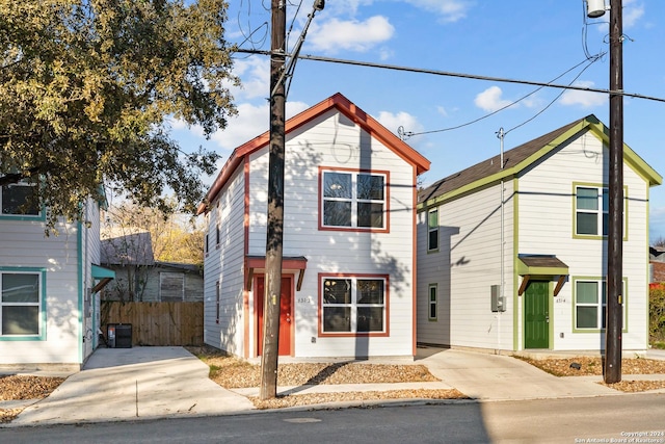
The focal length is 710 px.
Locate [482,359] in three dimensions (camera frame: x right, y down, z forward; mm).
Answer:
(4038, 3689, 18984)

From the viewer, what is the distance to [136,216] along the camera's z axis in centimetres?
4306

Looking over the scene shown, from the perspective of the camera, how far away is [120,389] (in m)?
14.5

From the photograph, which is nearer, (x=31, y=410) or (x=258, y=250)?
(x=31, y=410)

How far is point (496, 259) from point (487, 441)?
12.0 meters

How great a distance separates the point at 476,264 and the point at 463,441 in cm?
1311

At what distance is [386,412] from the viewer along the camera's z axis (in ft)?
39.2

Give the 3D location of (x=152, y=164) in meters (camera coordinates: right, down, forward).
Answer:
(-3.55, -1.13, 13.91)

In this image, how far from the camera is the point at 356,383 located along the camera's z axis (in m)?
15.2

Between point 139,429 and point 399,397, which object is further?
point 399,397

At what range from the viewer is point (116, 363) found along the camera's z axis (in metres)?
19.4

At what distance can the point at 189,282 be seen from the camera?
34.6 meters

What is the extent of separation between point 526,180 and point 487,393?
8112 millimetres

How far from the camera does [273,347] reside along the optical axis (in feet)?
42.0

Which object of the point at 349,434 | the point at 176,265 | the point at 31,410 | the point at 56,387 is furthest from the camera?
the point at 176,265

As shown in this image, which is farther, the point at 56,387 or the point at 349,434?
the point at 56,387

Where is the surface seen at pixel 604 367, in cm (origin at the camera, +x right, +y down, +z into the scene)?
(623, 334, 1619)

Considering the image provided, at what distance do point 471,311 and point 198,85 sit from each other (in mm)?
12673

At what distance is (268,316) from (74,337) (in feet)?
23.2

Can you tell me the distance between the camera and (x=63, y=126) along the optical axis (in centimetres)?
1095

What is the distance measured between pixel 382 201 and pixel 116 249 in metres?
19.5

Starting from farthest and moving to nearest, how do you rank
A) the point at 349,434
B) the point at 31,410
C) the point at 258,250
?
1. the point at 258,250
2. the point at 31,410
3. the point at 349,434

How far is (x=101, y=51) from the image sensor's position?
37.2 ft
